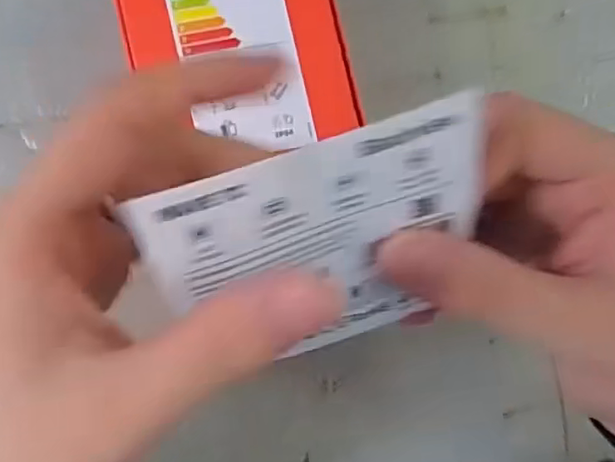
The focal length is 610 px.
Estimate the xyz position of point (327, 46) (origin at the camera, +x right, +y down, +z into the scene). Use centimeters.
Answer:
(0.9, -7.8, 26.1)

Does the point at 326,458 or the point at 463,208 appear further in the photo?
the point at 326,458

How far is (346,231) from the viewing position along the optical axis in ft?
0.51

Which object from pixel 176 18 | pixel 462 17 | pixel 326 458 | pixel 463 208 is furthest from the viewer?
pixel 462 17

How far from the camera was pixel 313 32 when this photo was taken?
0.26 metres

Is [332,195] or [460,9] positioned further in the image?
[460,9]

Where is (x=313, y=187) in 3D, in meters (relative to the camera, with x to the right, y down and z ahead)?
(0.001, -0.010, 0.141)

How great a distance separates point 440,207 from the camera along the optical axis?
160mm

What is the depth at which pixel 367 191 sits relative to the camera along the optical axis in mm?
148

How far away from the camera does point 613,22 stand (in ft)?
1.14

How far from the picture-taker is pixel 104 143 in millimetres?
145

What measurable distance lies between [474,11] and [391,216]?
224mm

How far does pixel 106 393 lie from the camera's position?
0.14m

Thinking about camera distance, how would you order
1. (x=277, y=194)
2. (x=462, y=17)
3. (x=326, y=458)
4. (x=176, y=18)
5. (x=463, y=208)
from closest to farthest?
(x=277, y=194), (x=463, y=208), (x=176, y=18), (x=326, y=458), (x=462, y=17)

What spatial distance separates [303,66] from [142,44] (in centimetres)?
6.6

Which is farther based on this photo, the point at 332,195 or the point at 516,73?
the point at 516,73

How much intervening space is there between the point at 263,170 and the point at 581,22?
0.28 metres

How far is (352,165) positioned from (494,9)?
0.797 ft

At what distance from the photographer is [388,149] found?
142mm

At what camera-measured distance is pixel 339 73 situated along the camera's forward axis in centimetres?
26.2

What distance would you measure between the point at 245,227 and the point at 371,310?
54 millimetres

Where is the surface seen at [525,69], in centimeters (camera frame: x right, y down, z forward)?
(12.0, -8.9, 33.8)

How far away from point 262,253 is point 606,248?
9.6 centimetres
